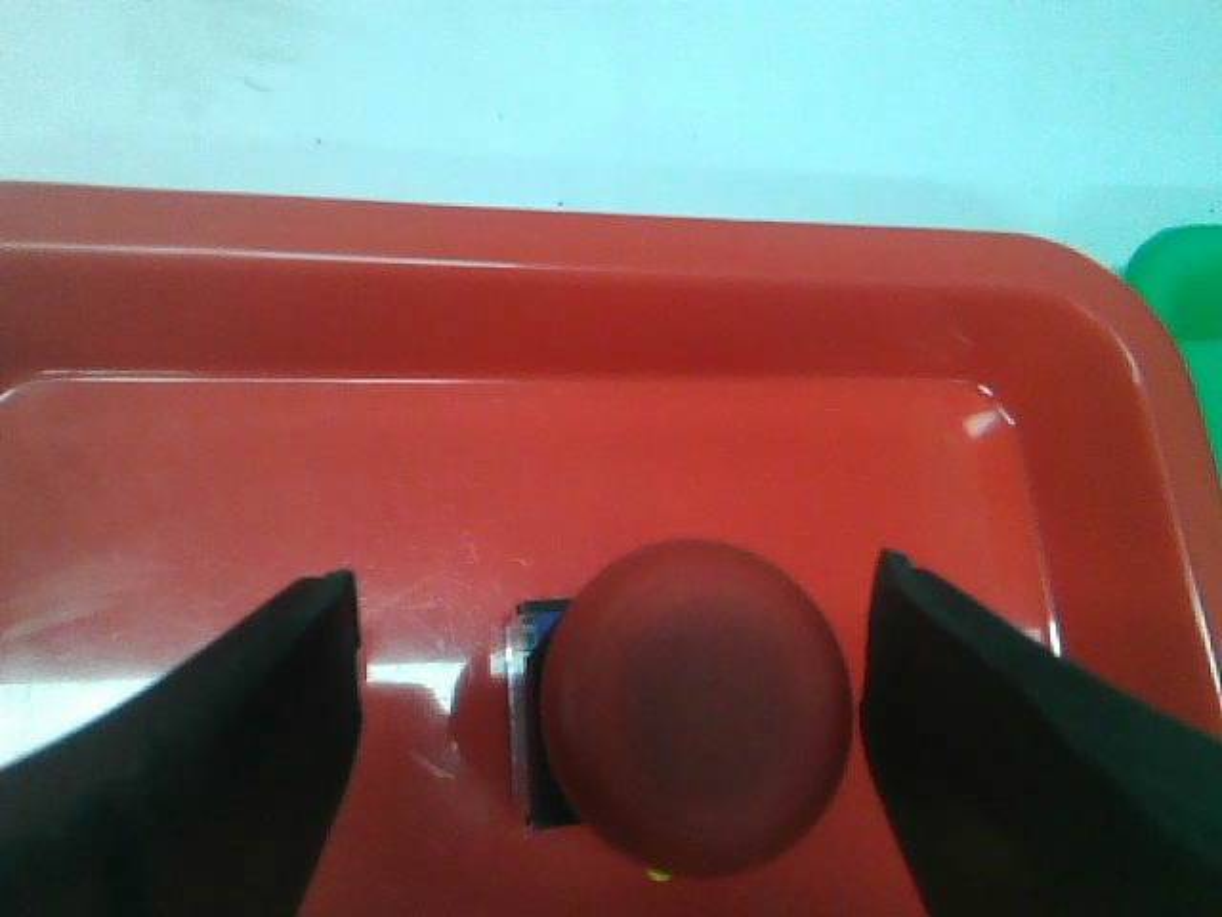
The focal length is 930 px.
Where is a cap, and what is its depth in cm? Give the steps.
Pixel: (695, 705)
Opposite edges: (669, 542), (691, 875)
Size in pixels = √((691 − 669)² + (875 − 542)²) = 334 px
Physical size ≈ 3.8 cm
Depth = focal length × physical size / size in pixels = 930 × 3.8 / 334 = 10.6 cm
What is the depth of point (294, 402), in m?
0.187
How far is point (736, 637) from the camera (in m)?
0.115
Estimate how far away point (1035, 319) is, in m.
0.204
